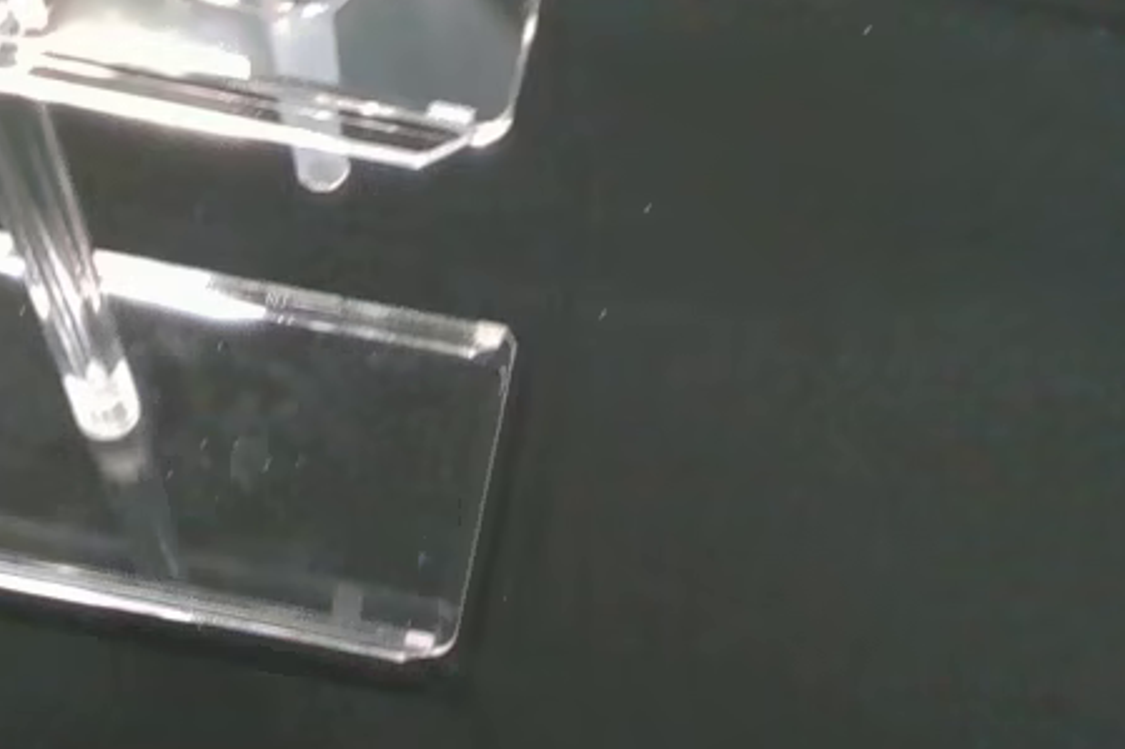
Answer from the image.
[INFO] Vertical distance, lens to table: 0.352 m
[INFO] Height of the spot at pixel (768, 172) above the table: 0.000 m
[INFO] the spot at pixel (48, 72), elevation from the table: 0.179 m
